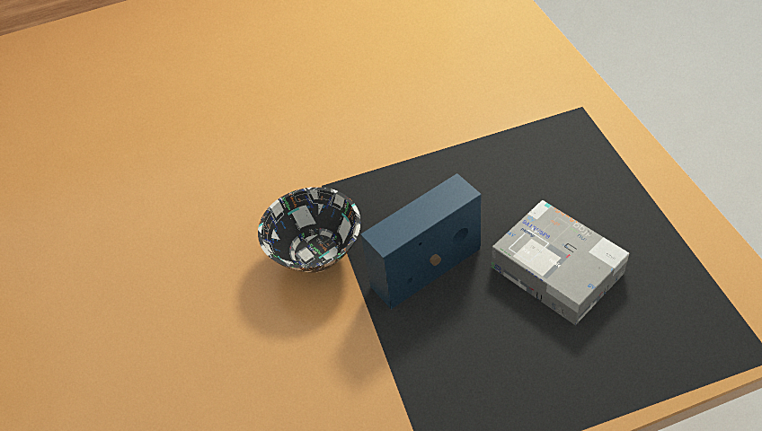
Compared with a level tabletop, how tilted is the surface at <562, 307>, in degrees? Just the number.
90
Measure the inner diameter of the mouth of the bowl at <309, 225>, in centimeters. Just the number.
11.6
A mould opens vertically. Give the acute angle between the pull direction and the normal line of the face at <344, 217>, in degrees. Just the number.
60
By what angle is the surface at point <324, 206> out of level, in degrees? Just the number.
60
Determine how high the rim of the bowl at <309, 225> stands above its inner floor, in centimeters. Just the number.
5.3
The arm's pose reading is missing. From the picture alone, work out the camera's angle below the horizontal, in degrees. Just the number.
50
